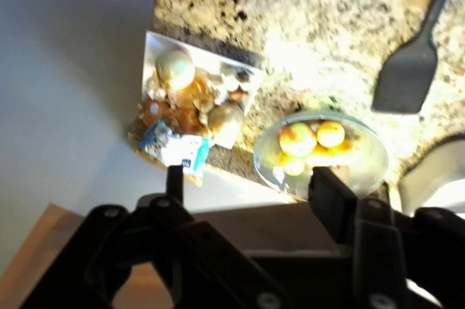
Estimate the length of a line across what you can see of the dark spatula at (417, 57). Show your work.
Real size ≈ 7.8 cm
Endpoints: (396, 50), (436, 65)
Apparent size = √((436 − 396)² + (65 − 50)²) = 43 px
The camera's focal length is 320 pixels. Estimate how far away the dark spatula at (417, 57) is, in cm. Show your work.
Depth = focal length × real size / apparent size = 320 × 7.8 / 43 = 58.0 cm
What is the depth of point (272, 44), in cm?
66.8
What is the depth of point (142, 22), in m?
1.16
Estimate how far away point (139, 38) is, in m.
1.11
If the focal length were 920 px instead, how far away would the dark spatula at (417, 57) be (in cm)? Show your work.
Depth = focal length × real size / apparent size = 920 × 7.8 / 43 = 166.9 cm
